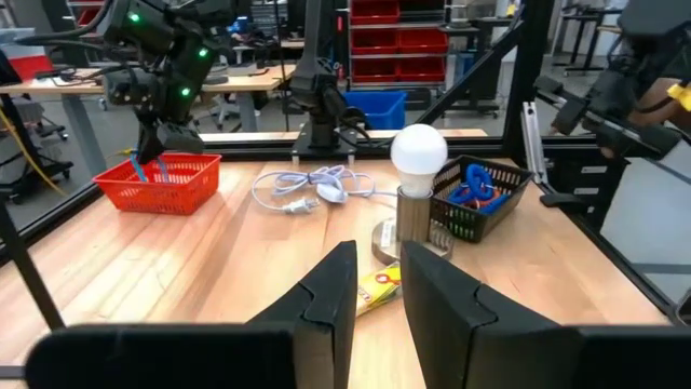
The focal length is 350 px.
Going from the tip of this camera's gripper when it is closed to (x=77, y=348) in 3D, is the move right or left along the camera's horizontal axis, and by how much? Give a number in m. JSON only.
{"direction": "left", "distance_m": 0.037}

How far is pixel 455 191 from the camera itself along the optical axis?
486 millimetres

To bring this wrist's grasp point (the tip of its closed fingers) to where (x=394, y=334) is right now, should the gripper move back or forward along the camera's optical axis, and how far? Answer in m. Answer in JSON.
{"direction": "forward", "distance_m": 0.207}

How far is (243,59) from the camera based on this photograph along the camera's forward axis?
264.1cm

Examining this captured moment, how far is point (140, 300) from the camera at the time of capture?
14.41 inches

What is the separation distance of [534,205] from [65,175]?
332.2cm

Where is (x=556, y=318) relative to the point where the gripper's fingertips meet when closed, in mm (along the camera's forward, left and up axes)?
(217, -186, -94)

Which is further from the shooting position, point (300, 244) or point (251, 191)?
point (251, 191)

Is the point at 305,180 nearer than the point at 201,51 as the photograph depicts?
No

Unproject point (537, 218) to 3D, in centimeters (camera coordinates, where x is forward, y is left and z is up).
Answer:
(48.1, -26.1, -2.9)

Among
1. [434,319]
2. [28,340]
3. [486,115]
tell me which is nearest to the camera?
[434,319]

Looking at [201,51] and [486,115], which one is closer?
[201,51]

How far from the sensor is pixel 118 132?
3342mm

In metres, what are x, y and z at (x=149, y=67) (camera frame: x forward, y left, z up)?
(0.437, 0.251, 0.164)

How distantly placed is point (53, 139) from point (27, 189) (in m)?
0.631

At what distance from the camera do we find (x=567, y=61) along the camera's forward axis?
16.740ft

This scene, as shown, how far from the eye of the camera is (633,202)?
2133 mm

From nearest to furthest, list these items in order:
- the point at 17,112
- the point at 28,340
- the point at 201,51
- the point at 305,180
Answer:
the point at 28,340
the point at 201,51
the point at 305,180
the point at 17,112

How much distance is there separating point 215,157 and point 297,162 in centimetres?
15.5

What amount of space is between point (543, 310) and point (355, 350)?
186mm

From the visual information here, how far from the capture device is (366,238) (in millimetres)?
451

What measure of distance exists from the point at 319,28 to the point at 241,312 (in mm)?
478

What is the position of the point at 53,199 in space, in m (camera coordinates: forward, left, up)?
(2.388, 2.038, -0.012)

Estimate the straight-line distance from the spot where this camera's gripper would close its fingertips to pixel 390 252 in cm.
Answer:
29.4

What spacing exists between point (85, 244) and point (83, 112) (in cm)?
248.3

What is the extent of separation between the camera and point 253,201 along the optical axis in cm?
55.1

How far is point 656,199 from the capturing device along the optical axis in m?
2.147
